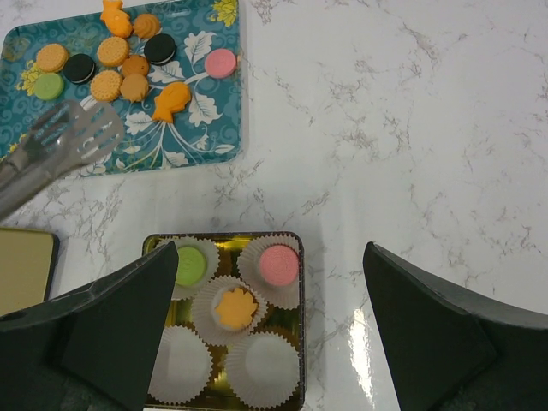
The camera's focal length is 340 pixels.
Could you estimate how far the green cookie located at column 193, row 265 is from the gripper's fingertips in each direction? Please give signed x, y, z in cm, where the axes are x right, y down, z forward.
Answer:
-8.9, 4.6, 23.5
